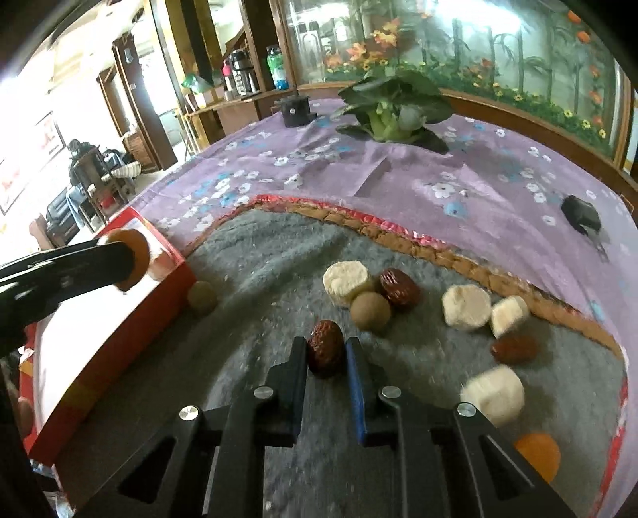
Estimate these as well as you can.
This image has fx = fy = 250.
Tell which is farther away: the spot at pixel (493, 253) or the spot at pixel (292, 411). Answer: The spot at pixel (493, 253).
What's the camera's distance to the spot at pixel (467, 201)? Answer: About 18.4 cm.
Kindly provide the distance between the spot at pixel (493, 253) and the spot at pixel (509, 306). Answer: About 6.1 cm.
